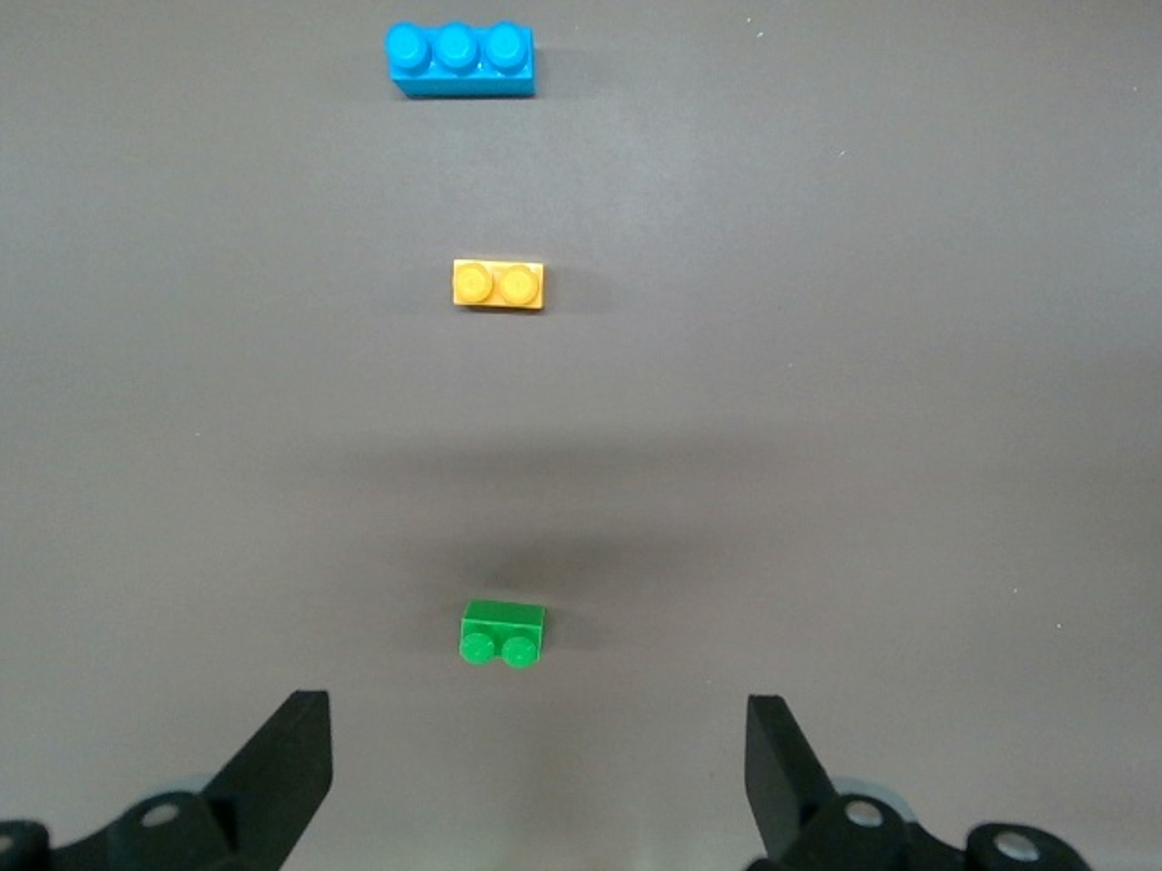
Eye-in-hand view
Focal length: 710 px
Does the green brick seen at (505, 630) stretch wider than 0.03 m? Answer: Yes.
Which of these two is further from the camera: the blue brick seen at (454, 58), the green brick seen at (505, 630)? Answer: The green brick.
how long is the green brick seen at (505, 630) Answer: Approx. 0.062 m.
please estimate depth for the yellow block Answer: Approx. 0.484 m.
